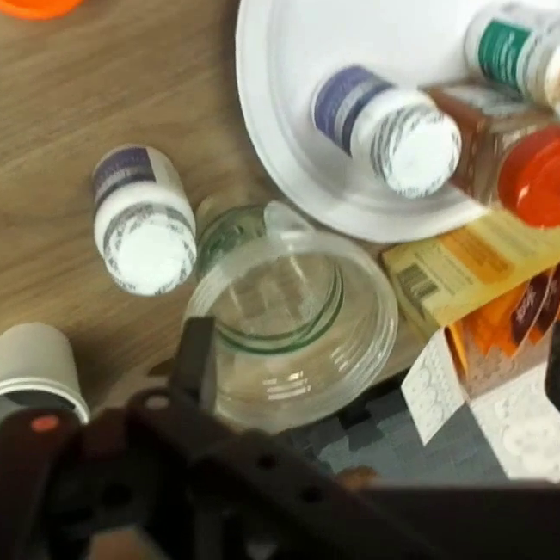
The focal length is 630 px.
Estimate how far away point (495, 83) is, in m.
0.333
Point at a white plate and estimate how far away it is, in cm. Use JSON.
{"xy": [372, 3], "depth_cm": 32.8}
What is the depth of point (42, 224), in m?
0.339
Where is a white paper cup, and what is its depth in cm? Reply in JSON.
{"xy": [27, 380], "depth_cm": 31.2}
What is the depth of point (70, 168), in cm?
32.9
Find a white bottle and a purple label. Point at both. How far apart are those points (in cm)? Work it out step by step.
White bottle: at (379, 118), depth: about 28.5 cm
Purple label: at (353, 88), depth: about 31.0 cm
Difference across the image: about 2.2 cm
Depth difference = 31.0 - 28.5 = 2.5 cm
Distance = sqrt(difference across the image^2 + depth difference^2) = sqrt(2.2^2 + 2.5^2) = 3.3 cm
